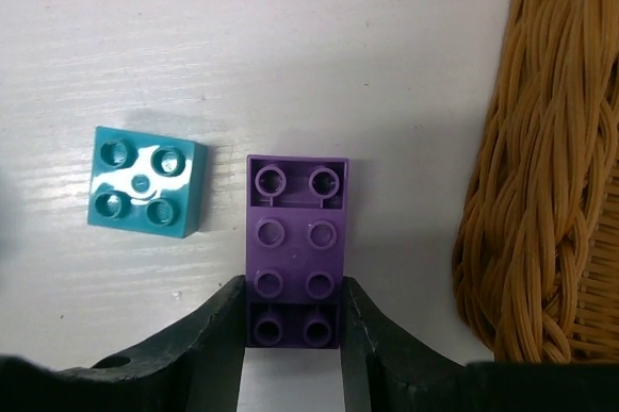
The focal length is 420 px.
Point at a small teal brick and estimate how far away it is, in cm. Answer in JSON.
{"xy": [147, 177], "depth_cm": 13.2}
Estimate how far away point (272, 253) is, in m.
0.133
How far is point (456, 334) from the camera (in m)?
0.161
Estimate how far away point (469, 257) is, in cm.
14.2
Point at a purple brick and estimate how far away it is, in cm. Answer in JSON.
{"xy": [296, 196], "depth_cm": 13.5}
